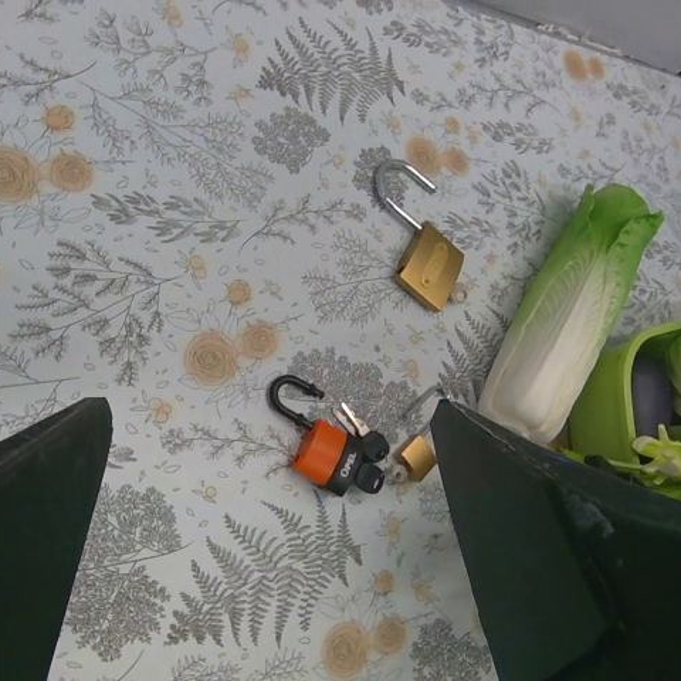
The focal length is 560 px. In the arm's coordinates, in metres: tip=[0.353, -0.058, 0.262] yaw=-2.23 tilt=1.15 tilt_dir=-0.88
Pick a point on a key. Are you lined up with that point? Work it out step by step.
Key: at (375, 446)
Spot straight below the gripper: (110, 446)
Error right in the picture ~ 0.197 m
Error up in the picture ~ 0.004 m
Picture right, in the arm's axes = (cos(yaw), sin(yaw)) = (cos(-2.23), sin(-2.23)) = (-0.612, -0.790)
Picture up, in the arm's axes = (-sin(yaw), cos(yaw)) = (0.790, -0.612)
Move = error right * picture right + error up * picture up = 0.197 * (-0.612, -0.790) + 0.004 * (0.790, -0.612) = (-0.117, -0.158) m
Goal = tip + move = (0.353, -0.058) + (-0.117, -0.158) = (0.236, -0.216) m
Length of the move = sqrt((-0.117)**2 + (-0.158)**2) = 0.197 m
Lined up (within 0.02 m)? 0.197 >= 0.02, so no
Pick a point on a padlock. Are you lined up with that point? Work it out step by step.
Padlock: at (432, 263)
Spot straight below the gripper: (110, 446)
Error right in the picture ~ 0.255 m
Error up in the picture ~ 0.161 m
Picture right, in the arm's axes = (cos(yaw), sin(yaw)) = (cos(-2.23), sin(-2.23)) = (-0.612, -0.790)
Picture up, in the arm's axes = (-sin(yaw), cos(yaw)) = (0.790, -0.612)
Move = error right * picture right + error up * picture up = 0.255 * (-0.612, -0.790) + 0.161 * (0.790, -0.612) = (-0.029, -0.300) m
Goal = tip + move = (0.353, -0.058) + (-0.029, -0.300) = (0.324, -0.358) m
Length of the move = sqrt((-0.029)**2 + (-0.300)**2) = 0.301 m
Lined up (within 0.02 m)? 0.301 >= 0.02, so no
